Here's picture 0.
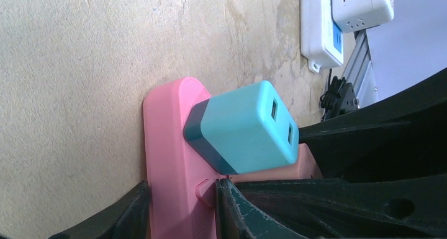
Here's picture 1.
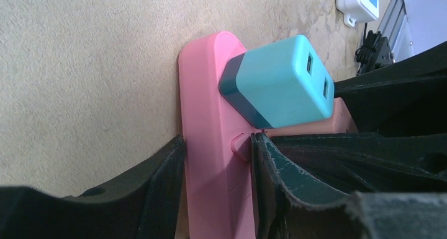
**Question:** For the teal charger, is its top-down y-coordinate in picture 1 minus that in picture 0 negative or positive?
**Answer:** Negative

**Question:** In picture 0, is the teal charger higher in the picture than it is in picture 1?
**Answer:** No

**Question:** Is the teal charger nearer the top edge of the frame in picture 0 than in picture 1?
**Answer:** No

